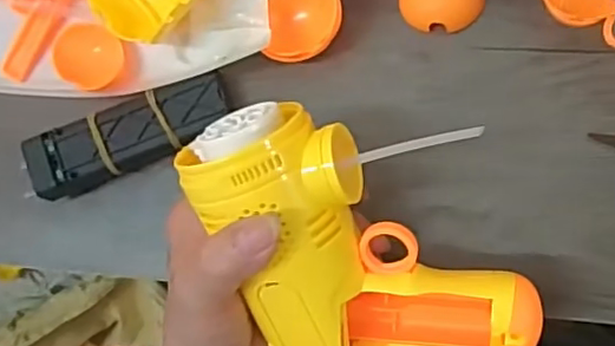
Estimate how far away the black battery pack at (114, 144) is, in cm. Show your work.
Edge pixels: (28, 177), (231, 97)
Actual span ≈ 11.3 cm
Span in pixels = √((231 − 28)² + (177 − 97)²) = 218 px
Focal length ≈ 670 px
Distance = focal length × actual span ÷ span in pixels = 670 × 11.3 ÷ 218 = 34.7 cm
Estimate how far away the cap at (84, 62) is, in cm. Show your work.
Edge pixels: (50, 58), (127, 58)
Actual span ≈ 4.1 cm
Span in pixels = 127 − 50 = 77 px
Distance = focal length × actual span ÷ span in pixels = 670 × 4.1 ÷ 77 = 35.7 cm
